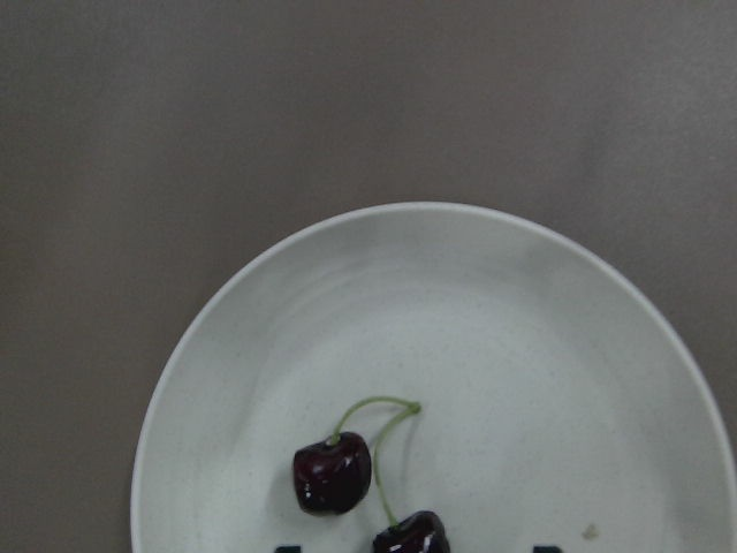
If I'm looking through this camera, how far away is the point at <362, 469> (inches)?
7.4 in.
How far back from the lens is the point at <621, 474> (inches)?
7.5 in.
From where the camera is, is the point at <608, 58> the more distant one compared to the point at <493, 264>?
Yes.
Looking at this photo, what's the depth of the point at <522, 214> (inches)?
8.7 in.
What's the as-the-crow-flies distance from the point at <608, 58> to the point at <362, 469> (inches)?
7.9 in.
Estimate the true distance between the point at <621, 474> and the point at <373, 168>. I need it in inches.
6.0 in.
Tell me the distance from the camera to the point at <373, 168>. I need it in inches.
9.1 in.
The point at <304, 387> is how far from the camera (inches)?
8.2 in.
